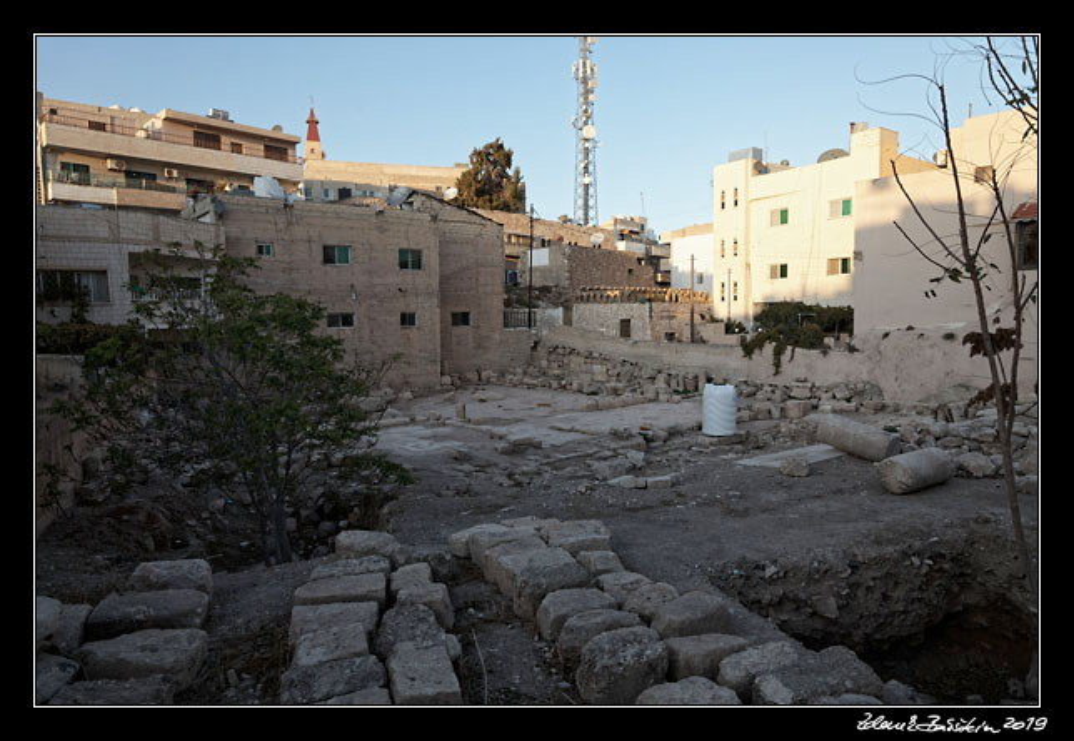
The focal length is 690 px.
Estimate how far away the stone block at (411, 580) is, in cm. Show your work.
Endpoints: (389, 584), (431, 569)
True span ≈ 35.9 cm
Span in pixels = √((431 − 389)² + (584 − 569)²) = 45 px
Depth = focal length × true span ÷ span in pixels = 690 × 35.9 ÷ 45 = 550.5 cm
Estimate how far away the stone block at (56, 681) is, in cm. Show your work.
Endpoints: (44, 653), (44, 704)
True span ≈ 28.3 cm
Span in pixels = 704 − 653 = 51 px
Depth = focal length × true span ÷ span in pixels = 690 × 28.3 ÷ 51 = 382.9 cm
